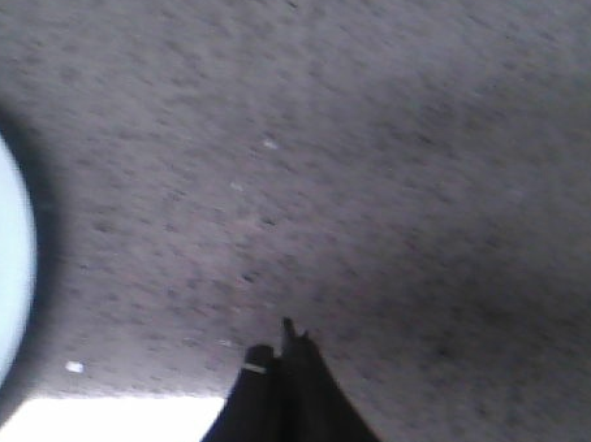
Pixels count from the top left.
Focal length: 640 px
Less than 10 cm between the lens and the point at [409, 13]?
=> No.
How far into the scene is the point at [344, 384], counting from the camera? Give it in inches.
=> It's roughly 9.8 in from the lens.
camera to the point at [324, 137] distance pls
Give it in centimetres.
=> It's roughly 26.2 cm from the lens.
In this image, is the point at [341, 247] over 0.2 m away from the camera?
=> Yes.
